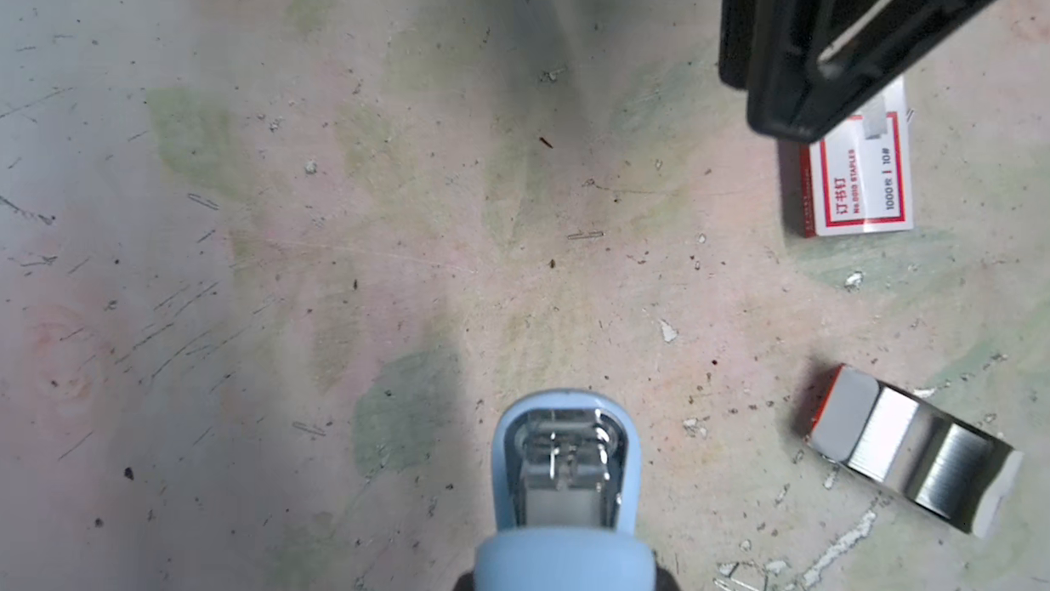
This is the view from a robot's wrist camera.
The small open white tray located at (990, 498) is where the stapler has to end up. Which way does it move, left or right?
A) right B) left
A)
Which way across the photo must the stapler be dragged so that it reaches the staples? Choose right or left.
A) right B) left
A)
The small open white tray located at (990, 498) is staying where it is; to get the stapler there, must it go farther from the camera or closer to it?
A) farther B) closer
A)
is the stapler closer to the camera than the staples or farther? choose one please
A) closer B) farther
A)
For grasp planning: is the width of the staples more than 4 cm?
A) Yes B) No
B)
